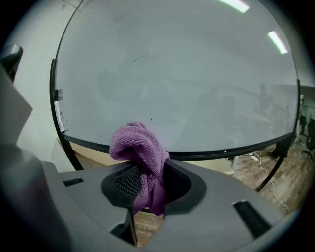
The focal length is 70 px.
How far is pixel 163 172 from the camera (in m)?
0.094

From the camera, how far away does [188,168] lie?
74mm

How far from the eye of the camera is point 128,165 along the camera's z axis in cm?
8.5
